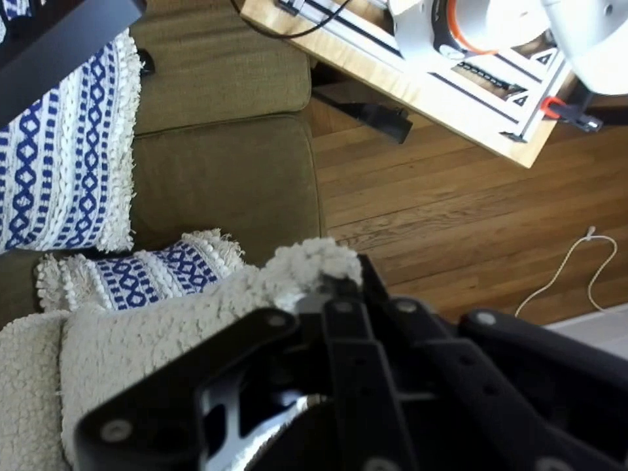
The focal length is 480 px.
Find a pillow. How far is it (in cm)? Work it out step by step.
Location: (122, 283)
Endpoints: (38, 290), (241, 258)
Size in the image = sqrt((241 - 38)^2 + (290 - 258)^2) = 206 px
True size ≈ 41.7 cm
Depth = focal length * true size / size in the image = 480 * 41.7 / 206 = 97.2 cm
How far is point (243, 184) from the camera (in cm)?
111.3
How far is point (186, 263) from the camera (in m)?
1.038
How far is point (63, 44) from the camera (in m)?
0.349
